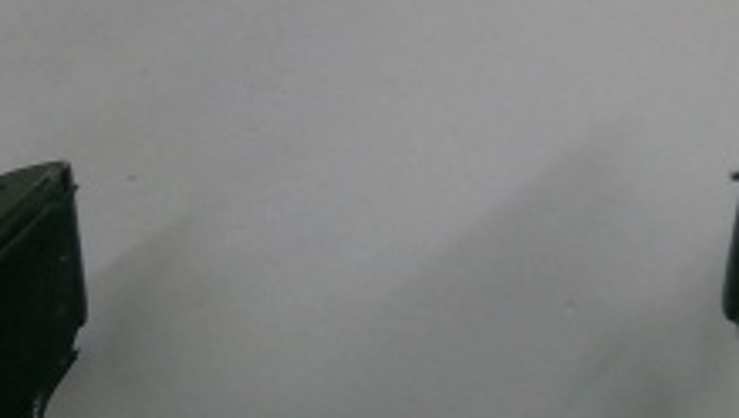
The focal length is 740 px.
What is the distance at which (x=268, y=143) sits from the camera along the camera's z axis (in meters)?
0.125

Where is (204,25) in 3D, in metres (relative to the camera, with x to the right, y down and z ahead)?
(-0.031, -0.034, 0.133)

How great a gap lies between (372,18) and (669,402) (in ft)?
0.267

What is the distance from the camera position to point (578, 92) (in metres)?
0.133

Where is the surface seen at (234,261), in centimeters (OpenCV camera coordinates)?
(-2.2, 0.8, 11.8)

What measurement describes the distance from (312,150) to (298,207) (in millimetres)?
11

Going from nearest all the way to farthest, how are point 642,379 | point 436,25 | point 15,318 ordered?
1. point 15,318
2. point 642,379
3. point 436,25

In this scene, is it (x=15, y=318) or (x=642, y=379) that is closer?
(x=15, y=318)

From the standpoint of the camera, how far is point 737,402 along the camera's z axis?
4.58 inches

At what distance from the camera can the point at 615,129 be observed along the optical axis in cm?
13.1

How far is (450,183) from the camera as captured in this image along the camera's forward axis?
12.5 centimetres

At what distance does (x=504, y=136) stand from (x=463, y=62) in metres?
0.016

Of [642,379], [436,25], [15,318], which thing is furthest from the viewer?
[436,25]

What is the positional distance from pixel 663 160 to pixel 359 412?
0.068m

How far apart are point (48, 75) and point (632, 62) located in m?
0.107

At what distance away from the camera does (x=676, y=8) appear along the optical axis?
5.59 inches

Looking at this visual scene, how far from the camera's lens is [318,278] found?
0.118 metres

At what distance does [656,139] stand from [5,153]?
11.3 cm

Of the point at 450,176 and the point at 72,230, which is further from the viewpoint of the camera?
the point at 450,176

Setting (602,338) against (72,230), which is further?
(602,338)

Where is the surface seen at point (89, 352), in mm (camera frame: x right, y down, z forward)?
(-43, 22, 111)

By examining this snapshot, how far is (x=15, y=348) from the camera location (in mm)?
74

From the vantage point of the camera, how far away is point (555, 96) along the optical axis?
5.23 inches
